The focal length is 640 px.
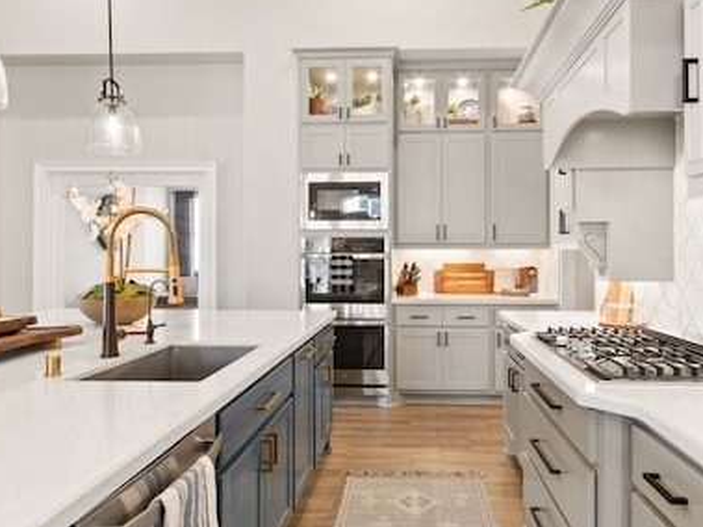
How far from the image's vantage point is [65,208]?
18.7ft

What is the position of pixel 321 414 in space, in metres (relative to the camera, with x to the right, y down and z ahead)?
(-0.15, 0.80, 3.43)

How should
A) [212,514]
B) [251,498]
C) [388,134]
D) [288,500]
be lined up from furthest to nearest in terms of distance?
[388,134] > [288,500] > [251,498] > [212,514]

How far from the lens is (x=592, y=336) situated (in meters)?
2.42

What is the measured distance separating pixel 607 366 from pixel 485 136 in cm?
362

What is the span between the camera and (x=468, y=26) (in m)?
4.97

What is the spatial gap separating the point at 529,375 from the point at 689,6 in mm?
1465

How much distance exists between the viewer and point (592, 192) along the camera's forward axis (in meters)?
2.52

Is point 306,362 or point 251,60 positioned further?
point 251,60

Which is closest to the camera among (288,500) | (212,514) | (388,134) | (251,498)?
(212,514)

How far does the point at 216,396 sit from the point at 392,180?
11.7ft

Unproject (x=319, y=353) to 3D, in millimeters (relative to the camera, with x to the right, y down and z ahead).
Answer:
(-157, 464, 3329)

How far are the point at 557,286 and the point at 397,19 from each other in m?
2.45

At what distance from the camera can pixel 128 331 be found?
2824mm

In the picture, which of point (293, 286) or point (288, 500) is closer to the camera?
point (288, 500)

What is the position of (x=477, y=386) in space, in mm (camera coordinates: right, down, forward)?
(997, 967, 4972)

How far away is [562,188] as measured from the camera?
129 inches

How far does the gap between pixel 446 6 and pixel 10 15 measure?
139 inches

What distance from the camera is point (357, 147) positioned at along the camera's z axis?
499 cm

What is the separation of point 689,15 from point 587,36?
501 millimetres

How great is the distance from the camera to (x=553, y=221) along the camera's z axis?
13.7ft

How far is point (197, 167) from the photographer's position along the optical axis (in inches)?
219

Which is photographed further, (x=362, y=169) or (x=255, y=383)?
(x=362, y=169)
